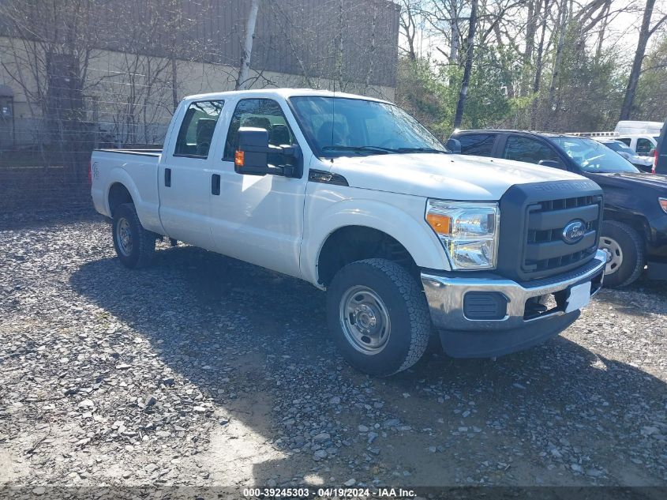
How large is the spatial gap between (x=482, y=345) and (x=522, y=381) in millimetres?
795

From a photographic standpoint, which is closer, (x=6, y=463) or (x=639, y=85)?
(x=6, y=463)

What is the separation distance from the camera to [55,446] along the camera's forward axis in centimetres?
332

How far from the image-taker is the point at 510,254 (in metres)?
3.55

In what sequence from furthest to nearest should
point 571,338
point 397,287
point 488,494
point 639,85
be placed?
point 639,85, point 571,338, point 397,287, point 488,494

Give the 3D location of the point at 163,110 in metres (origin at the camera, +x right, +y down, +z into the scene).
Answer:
(-3.70, -3.05, 12.24)

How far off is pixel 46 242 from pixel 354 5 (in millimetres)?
10974

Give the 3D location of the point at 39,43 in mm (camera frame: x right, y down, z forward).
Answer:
(-5504, -3866, 10492)

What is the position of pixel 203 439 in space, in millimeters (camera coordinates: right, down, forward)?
(-793, 1153, 3416)

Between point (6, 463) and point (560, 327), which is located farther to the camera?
point (560, 327)

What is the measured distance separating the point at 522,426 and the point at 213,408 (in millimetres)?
2020

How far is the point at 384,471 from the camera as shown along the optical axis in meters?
3.09

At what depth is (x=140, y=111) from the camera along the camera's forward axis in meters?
11.8

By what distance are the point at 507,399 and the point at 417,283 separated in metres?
1.02

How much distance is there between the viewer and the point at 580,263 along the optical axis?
4164 millimetres

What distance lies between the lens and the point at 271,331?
5.09 metres

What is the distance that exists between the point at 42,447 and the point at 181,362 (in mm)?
1250

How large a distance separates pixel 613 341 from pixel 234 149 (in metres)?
3.88

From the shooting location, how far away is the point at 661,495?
9.67 feet

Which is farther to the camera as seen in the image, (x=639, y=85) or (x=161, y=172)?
(x=639, y=85)

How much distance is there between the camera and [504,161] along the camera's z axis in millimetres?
4828

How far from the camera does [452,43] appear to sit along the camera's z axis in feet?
51.4

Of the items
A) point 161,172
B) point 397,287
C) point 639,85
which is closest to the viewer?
point 397,287
